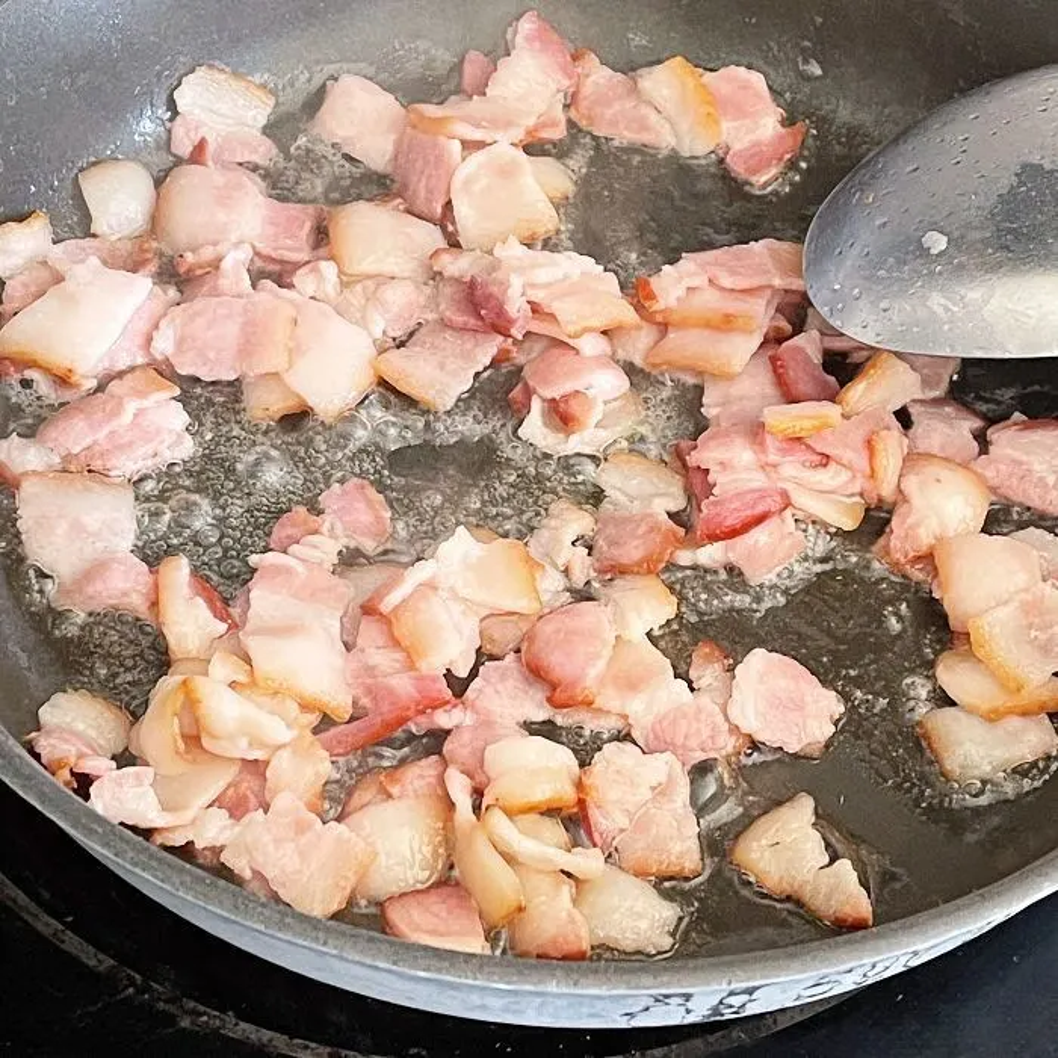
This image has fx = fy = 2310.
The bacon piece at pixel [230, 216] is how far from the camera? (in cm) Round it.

54 cm

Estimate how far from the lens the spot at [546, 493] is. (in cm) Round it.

51 cm

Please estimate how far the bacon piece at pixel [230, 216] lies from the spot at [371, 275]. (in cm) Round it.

4 cm

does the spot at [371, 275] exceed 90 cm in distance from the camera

No

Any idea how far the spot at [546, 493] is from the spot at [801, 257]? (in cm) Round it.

9 cm

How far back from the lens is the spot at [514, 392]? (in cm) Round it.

52 cm

